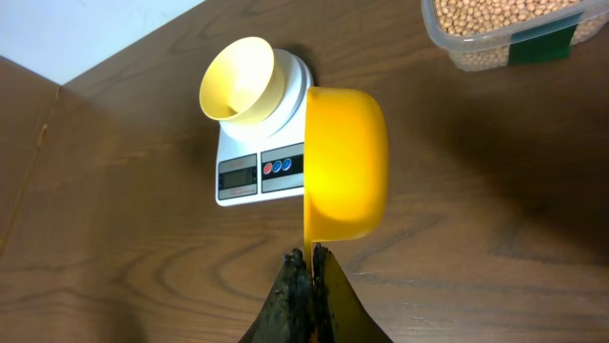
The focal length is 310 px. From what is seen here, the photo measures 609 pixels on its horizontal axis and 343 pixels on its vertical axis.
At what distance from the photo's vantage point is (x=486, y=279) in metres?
0.26

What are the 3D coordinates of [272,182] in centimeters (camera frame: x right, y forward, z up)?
(-3.6, 38.8, -1.6)

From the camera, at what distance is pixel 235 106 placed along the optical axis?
1.412 feet

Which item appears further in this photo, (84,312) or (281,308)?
(84,312)

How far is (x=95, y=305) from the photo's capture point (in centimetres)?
50.4

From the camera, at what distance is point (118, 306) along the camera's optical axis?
47.6cm

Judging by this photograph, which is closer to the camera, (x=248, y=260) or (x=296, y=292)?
(x=296, y=292)

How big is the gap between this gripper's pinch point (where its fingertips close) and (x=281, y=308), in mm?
30

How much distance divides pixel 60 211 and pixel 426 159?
750mm

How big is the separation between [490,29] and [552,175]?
0.465 feet

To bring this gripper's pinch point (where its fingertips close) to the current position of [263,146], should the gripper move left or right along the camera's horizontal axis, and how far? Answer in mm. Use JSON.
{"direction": "left", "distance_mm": 50}

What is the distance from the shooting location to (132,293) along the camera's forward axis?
0.47 meters

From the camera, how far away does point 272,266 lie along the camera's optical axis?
1.205 feet

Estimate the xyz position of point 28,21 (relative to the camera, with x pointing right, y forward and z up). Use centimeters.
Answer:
(-65.2, 73.3, 35.4)

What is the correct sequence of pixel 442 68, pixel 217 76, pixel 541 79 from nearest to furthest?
pixel 541 79
pixel 442 68
pixel 217 76

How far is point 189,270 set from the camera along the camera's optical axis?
43.0 cm

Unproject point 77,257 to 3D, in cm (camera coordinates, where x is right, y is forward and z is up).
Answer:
(-42.1, 57.7, -16.5)

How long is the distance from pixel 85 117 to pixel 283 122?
65.1cm

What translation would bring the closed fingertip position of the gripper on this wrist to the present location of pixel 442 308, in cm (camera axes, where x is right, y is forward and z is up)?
(12.5, 17.5, -8.7)

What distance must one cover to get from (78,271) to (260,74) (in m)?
0.49

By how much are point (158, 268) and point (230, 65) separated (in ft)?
1.04

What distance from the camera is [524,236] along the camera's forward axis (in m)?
0.26

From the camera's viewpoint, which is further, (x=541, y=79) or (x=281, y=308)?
(x=541, y=79)

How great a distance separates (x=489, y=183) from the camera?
285mm

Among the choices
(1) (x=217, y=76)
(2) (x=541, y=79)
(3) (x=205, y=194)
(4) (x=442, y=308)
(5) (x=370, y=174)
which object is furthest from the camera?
(3) (x=205, y=194)

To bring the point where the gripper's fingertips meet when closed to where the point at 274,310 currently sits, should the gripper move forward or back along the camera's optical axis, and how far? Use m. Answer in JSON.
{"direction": "back", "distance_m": 0.029}

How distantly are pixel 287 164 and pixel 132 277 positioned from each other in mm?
320
